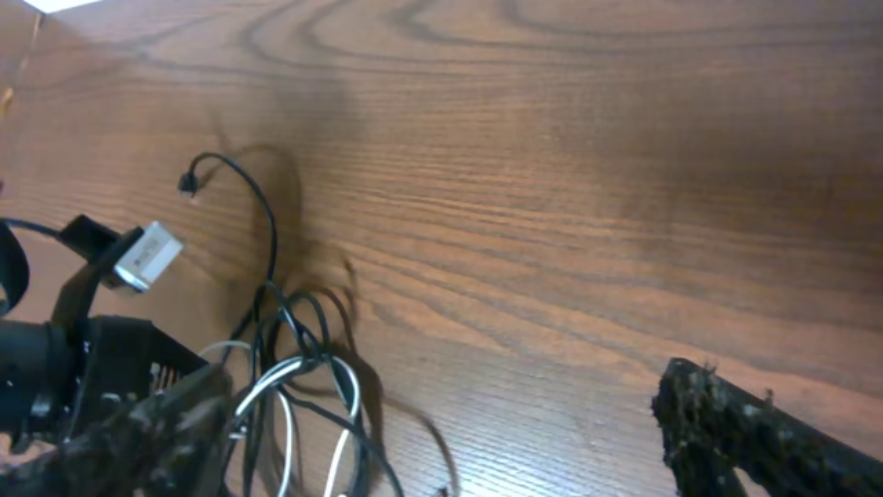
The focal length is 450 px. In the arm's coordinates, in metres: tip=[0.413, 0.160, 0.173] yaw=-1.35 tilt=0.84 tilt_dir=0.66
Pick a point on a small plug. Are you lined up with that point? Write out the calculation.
Small plug: at (188, 184)
Spot straight below the gripper: (576, 399)
Offset right in the image: about -0.341 m
Offset up in the image: about 0.192 m
Image right, in the arm's axes = (cos(yaw), sin(yaw)) = (cos(-1.35), sin(-1.35)) = (0.219, -0.976)
Image up, in the arm's axes = (-sin(yaw), cos(yaw)) = (0.976, 0.219)
Move = offset right * image right + offset up * image up = -0.341 * (0.219, -0.976) + 0.192 * (0.976, 0.219) = (0.113, 0.375) m
New position = tip + move = (0.413, 0.160) + (0.113, 0.375) = (0.526, 0.535) m
Length of the move = sqrt(0.113^2 + 0.375^2) = 0.392 m
Lined up (within 0.02 m)? 0.392 >= 0.02, so no
